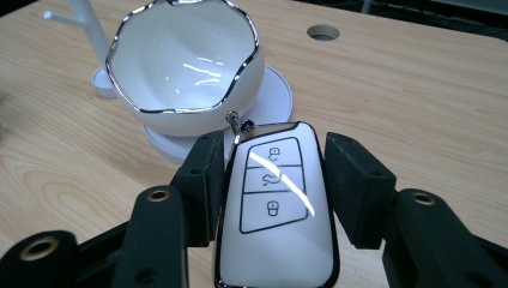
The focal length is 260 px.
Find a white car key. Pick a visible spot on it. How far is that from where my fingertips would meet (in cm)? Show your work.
Where the fingertips would meet: pixel (274, 159), depth ≈ 11.2 cm
White car key: pixel (277, 251), depth ≈ 6.9 cm
Ahead = object depth − fingertip depth = 6.9 − 11.2 = -4.3 cm
Right of the fingertips ≈ -0.2 cm
Down from the fingertips ≈ 2.2 cm
Straight-line distance = √(ahead² + right² + down²) = √((-4.3)² + (-0.2)² + 2.2²) = 4.8 cm
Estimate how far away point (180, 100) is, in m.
0.263
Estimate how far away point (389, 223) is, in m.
0.070
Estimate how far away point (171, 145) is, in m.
0.254
